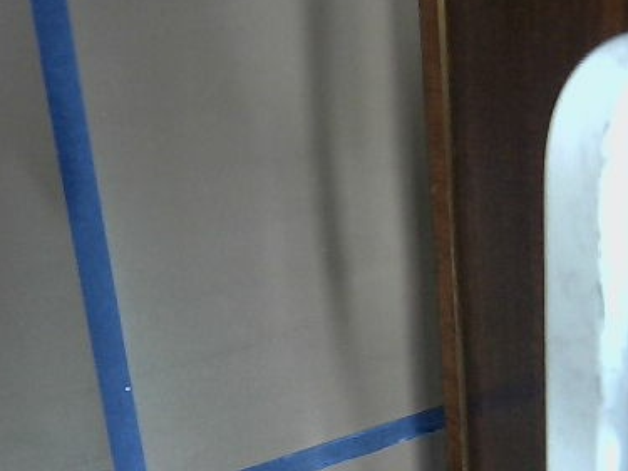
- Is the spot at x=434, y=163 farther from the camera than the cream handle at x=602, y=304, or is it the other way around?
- the spot at x=434, y=163
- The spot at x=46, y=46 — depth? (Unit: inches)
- 8.6 in
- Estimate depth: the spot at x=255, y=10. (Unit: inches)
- 9.5 in
